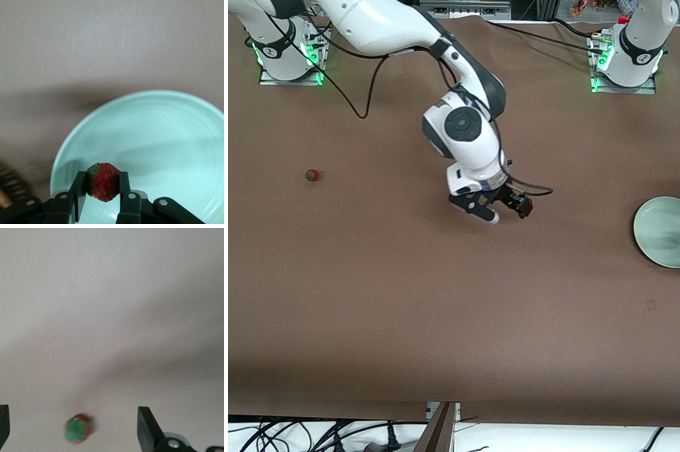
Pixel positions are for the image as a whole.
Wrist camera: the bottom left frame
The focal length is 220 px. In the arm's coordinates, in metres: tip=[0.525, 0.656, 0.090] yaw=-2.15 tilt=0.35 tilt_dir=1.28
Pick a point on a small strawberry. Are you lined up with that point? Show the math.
Small strawberry: pixel (77, 428)
Going straight down, the gripper lands at: (105, 367)
Error right in the picture ≈ -0.033 m
Error up in the picture ≈ -0.080 m
Picture right, in the arm's axes = (cos(yaw), sin(yaw)) = (cos(-2.15), sin(-2.15)) = (-0.547, -0.837)
Picture up, in the arm's axes = (-sin(yaw), cos(yaw)) = (0.837, -0.547)
Move = error right · picture right + error up · picture up = -0.033 · (-0.547, -0.837) + (-0.080) · (0.837, -0.547) = (-0.049, 0.071) m
Goal = tip + move = (0.525, 0.656) + (-0.049, 0.071) = (0.476, 0.727) m
Distance to move = √((-0.049)² + 0.071²) = 0.086 m
Lined up (within 0.02 m)? 0.086 ≥ 0.02, so no
